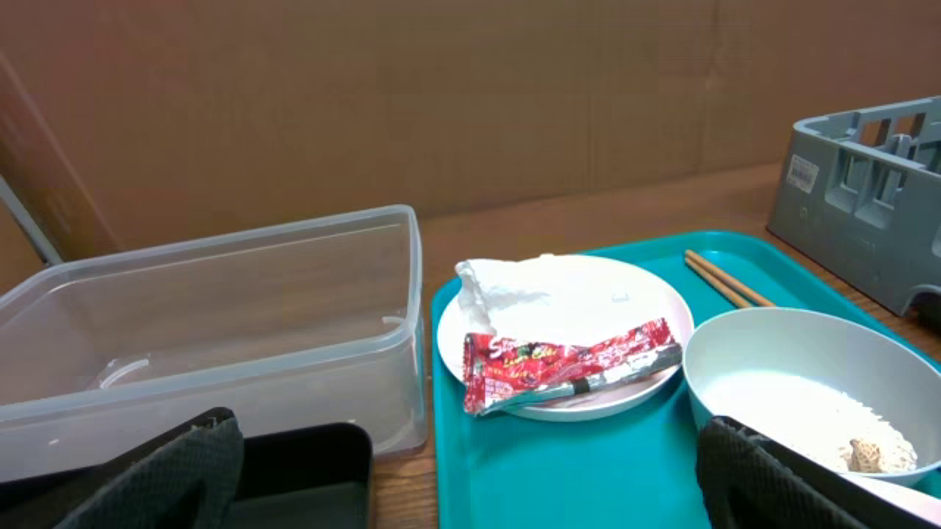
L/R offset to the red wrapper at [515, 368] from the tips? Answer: 2.7 centimetres to the right
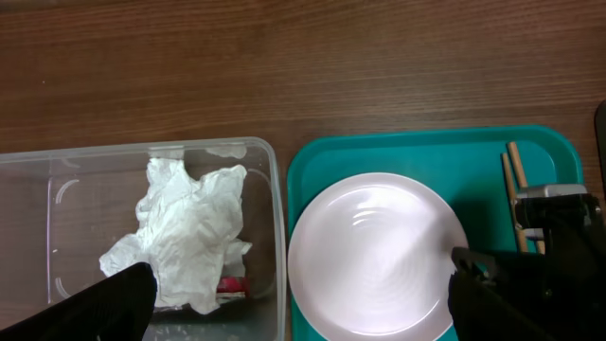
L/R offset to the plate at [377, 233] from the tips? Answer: 8.1 centimetres to the right
